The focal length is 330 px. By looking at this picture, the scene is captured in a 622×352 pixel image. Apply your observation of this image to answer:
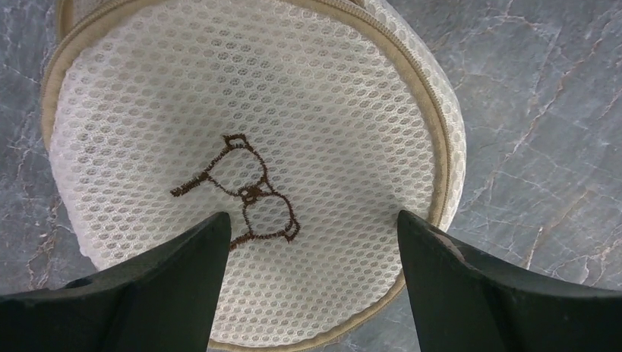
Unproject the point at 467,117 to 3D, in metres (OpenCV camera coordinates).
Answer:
(0.070, -0.027, 0.146)

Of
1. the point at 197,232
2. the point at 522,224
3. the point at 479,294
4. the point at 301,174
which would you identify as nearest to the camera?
the point at 479,294

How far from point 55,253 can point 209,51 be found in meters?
0.148

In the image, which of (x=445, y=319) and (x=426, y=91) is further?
(x=426, y=91)

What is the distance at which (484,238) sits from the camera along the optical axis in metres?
0.172

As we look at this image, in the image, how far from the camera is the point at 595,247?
0.572ft

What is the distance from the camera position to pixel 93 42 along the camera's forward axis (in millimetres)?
107

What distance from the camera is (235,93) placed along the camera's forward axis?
12.1cm

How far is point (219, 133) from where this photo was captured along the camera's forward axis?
0.127 meters

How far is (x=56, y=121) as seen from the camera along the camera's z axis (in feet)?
0.386

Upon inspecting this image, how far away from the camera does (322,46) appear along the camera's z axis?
0.115 meters

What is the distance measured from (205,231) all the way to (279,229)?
38 millimetres

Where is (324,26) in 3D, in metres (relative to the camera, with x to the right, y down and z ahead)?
(0.005, -0.051, 0.112)

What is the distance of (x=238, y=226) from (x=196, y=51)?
0.072 m

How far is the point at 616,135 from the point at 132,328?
204mm

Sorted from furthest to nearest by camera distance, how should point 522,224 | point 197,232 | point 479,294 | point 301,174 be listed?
1. point 522,224
2. point 301,174
3. point 197,232
4. point 479,294

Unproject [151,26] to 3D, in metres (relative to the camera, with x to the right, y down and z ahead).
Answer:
(-0.052, -0.049, 0.107)

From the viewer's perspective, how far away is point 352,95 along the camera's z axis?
0.406 ft

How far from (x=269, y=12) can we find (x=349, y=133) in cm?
5.2

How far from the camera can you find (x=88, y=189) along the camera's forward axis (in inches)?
4.97

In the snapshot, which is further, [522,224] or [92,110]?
[522,224]

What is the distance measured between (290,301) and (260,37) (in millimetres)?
118
